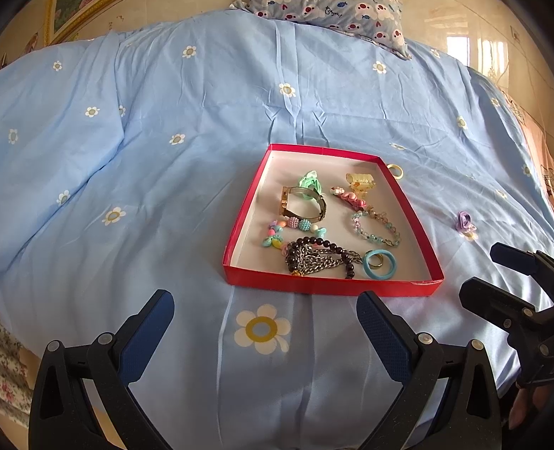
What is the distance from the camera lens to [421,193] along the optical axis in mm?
328

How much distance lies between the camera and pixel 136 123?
1.795 feet

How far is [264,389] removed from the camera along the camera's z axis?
125 mm

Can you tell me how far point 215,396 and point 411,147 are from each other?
2.075 feet

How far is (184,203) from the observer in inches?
11.88

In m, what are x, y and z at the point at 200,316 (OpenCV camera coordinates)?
(-0.067, 0.081, 0.173)

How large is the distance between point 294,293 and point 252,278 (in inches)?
1.62

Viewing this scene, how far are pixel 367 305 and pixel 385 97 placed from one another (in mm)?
659

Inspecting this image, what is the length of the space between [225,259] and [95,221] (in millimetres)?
303

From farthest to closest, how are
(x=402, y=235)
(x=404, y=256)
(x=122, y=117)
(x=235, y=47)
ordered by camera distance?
(x=122, y=117), (x=235, y=47), (x=402, y=235), (x=404, y=256)

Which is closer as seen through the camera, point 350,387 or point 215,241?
point 350,387

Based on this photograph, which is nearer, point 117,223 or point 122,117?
point 117,223

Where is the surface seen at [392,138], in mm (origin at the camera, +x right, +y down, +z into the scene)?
(317, -235, 504)

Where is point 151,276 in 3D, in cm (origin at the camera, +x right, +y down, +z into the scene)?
(-13.8, 5.6, 20.9)

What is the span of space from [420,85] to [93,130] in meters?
1.038

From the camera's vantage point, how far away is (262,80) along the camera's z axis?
1.633 ft

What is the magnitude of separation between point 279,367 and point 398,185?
290 millimetres

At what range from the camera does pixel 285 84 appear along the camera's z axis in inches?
19.99

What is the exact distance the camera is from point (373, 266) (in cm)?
20.8

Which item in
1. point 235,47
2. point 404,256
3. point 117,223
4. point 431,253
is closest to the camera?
point 431,253

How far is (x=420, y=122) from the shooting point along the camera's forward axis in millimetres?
504

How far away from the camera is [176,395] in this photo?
0.385ft
